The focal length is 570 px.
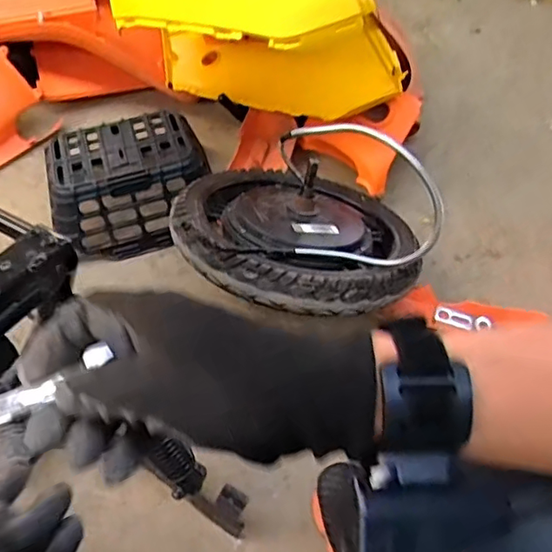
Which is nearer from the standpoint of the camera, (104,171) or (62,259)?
(62,259)

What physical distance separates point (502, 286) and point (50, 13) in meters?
1.032

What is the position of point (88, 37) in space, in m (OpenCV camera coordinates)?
(-0.388, -0.495, 1.186)

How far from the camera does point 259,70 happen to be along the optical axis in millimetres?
1201

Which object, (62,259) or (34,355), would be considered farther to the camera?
(62,259)

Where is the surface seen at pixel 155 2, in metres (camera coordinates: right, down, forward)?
(-0.219, -0.498, 1.041)

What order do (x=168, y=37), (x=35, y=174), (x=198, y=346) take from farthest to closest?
(x=168, y=37), (x=35, y=174), (x=198, y=346)

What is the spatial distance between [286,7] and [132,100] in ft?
1.678

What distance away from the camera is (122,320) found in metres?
0.259

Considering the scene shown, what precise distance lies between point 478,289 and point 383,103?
1.232ft

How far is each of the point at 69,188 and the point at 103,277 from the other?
166mm

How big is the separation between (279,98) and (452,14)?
2.120 ft

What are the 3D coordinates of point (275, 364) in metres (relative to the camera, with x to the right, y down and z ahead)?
(0.000, 0.035, 0.229)

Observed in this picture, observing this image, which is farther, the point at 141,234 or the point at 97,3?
the point at 97,3

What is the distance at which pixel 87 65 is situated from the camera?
1.269 metres

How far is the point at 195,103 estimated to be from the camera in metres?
1.268

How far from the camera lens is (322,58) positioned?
114.2 centimetres

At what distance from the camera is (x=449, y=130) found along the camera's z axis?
1281 mm

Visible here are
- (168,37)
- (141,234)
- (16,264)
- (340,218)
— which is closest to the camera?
(16,264)

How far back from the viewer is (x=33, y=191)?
3.626ft

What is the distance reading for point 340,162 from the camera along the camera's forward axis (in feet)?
3.637

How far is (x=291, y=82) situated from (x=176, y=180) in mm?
333

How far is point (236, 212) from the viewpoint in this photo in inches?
34.55
